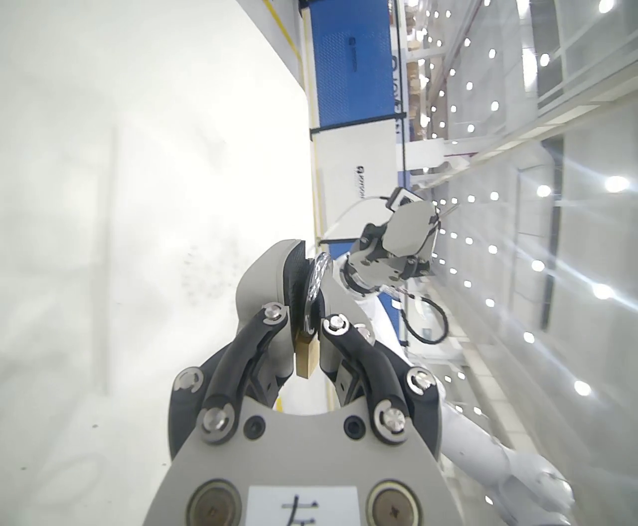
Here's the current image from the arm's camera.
The photo places the surface at x=548, y=175 at a depth of 3.1 meters.
Comparing the surface at x=466, y=249 and the surface at x=288, y=40, the more distant object is the surface at x=466, y=249.
Looking at the surface at x=454, y=297 and the surface at x=242, y=489, the one further back is the surface at x=454, y=297.
From the lens, the surface at x=318, y=141 is about 2.8 meters away.
A straight line from the surface at x=318, y=141 to the surface at x=288, y=40 would be 1.0 meters long.
